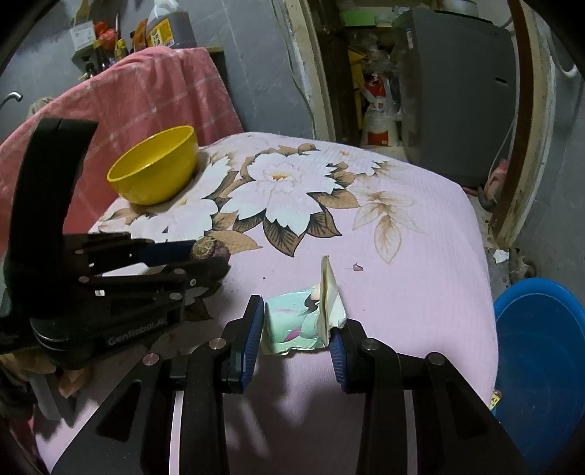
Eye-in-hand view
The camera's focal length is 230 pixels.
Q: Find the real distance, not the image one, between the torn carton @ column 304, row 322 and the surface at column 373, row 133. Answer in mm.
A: 1457 mm
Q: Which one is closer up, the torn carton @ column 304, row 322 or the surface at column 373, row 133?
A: the torn carton @ column 304, row 322
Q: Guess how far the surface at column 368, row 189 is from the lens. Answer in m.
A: 0.172 m
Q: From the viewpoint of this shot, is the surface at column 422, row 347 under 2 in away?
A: no
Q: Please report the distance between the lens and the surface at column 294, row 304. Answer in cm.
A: 11.3 cm
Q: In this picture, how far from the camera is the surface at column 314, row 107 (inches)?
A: 20.6 in
